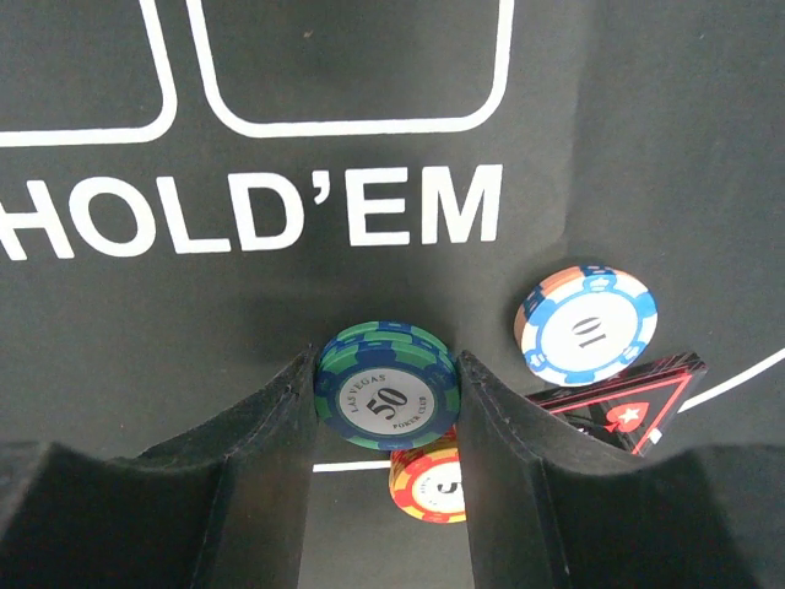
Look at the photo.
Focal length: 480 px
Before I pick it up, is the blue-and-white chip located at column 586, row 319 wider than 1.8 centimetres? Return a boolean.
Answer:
True
